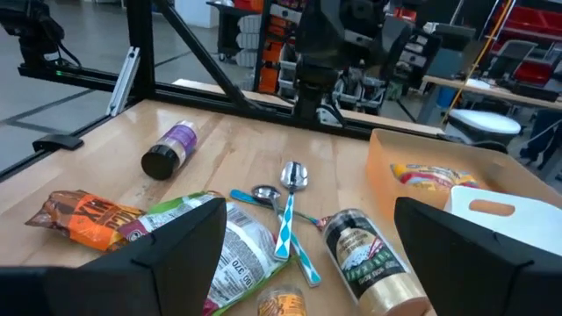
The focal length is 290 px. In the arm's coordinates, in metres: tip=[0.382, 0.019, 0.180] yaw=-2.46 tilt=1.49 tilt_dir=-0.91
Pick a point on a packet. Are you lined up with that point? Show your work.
Packet: at (76, 213)
Going straight down, the gripper lands: below the image
Offset right in the image ≈ -0.197 m
Offset up in the image ≈ 0.140 m
Image right, in the arm's axes = (cos(yaw), sin(yaw)) = (cos(-2.46), sin(-2.46)) = (-0.777, -0.630)
Image up, in the arm's axes = (-sin(yaw), cos(yaw)) = (0.630, -0.777)
Move = offset right × image right + offset up × image up = -0.197 × (-0.777, -0.630) + 0.140 × (0.630, -0.777) = (0.241, 0.015) m
Goal = tip + move = (0.382, 0.019) + (0.241, 0.015) = (0.623, 0.034) m
Distance to move = √(0.241² + 0.015²) = 0.241 m
Lined up (within 0.02 m)? 0.241 ≥ 0.02, so no
